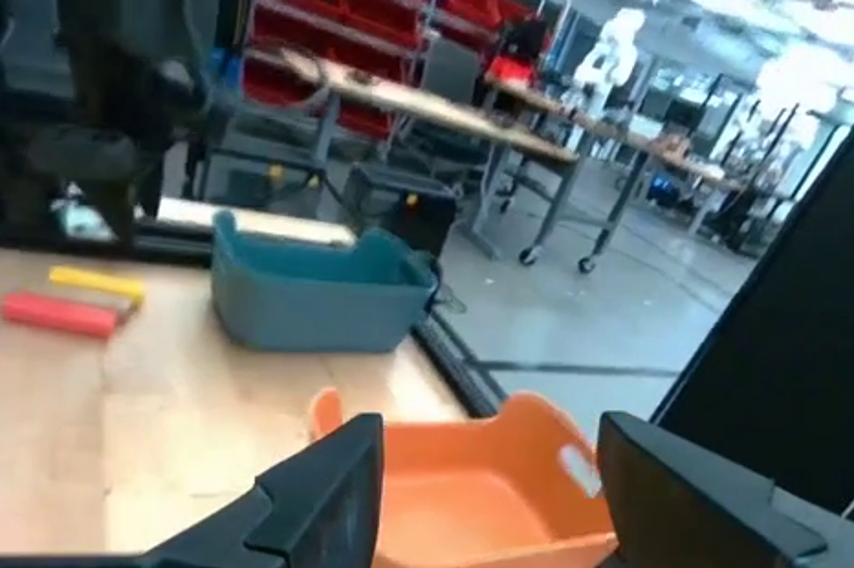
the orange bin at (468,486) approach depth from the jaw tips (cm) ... 29
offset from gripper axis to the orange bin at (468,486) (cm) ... right by 2 and down by 22
